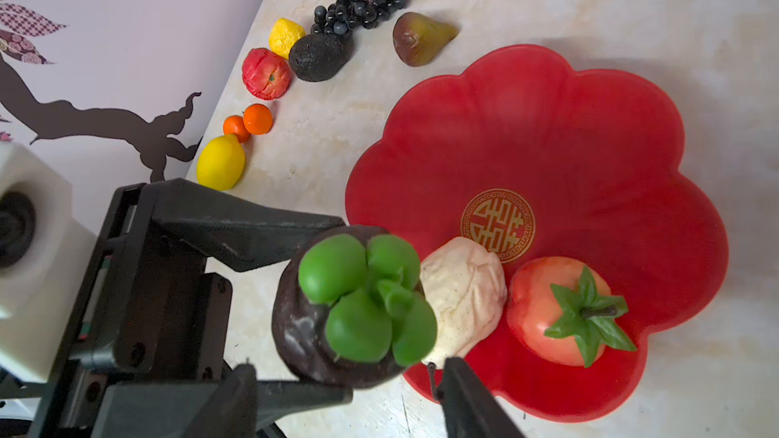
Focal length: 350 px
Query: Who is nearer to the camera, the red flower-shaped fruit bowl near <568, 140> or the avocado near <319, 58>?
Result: The red flower-shaped fruit bowl is nearer.
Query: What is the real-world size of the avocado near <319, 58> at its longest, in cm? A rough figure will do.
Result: It's about 8 cm long.
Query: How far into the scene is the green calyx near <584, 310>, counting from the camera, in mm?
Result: Approximately 199 mm.
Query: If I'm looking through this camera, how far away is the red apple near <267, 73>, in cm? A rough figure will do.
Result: Depth: 51 cm.
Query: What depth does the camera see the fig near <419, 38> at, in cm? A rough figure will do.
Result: It's about 37 cm away.
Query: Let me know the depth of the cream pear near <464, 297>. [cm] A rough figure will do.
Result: Around 24 cm.
